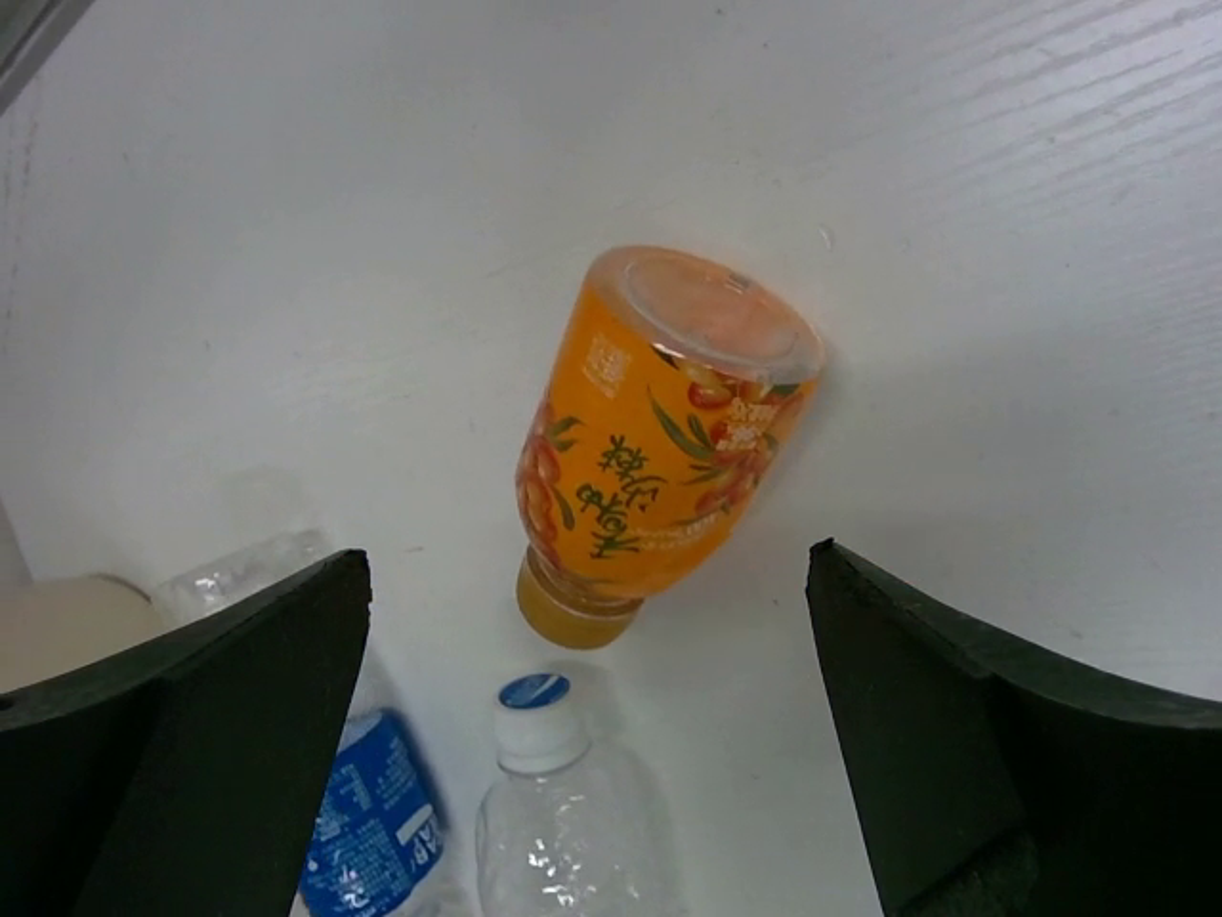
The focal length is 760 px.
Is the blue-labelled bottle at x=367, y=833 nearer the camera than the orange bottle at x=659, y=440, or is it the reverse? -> The orange bottle.
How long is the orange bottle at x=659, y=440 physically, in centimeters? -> 12.2 cm.
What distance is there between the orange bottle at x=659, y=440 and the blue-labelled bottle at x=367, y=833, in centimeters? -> 23.6 cm.
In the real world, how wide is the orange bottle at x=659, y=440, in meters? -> 0.059 m.
